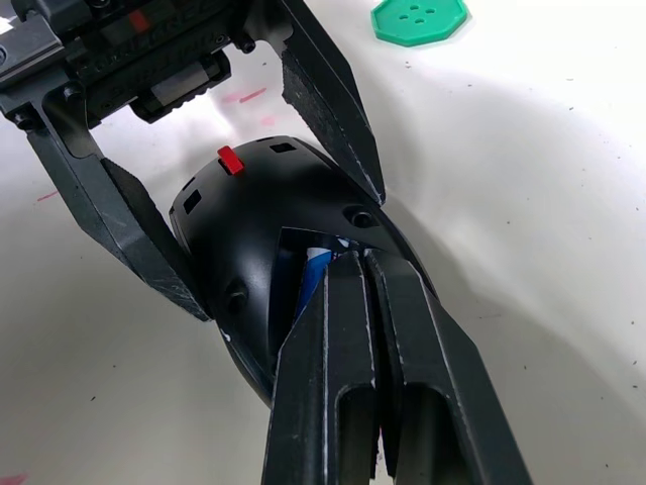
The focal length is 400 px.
In this image, the depth of pixel (356, 318) is roughly 6.5 cm.
The scene depth at pixel (457, 159) is 14.7 cm.
The distance from pixel (603, 96) to pixel (356, 318) is 15.2 cm.
